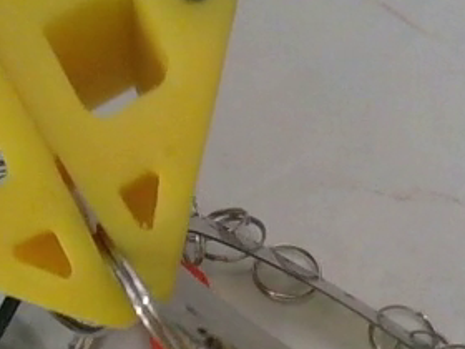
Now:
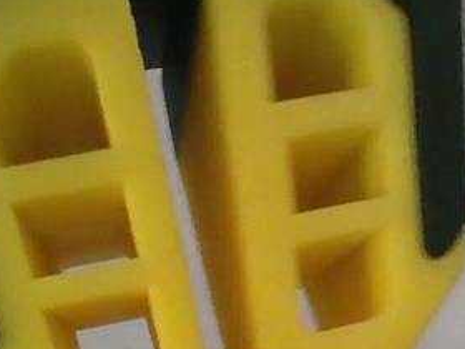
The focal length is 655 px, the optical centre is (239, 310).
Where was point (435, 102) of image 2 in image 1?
moved
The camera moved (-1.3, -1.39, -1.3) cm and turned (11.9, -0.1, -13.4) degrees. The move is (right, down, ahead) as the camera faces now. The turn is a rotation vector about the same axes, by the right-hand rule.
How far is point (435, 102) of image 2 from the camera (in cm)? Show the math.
In image 1: it moved, so can't triangulate
Depth ~ 6.8 cm
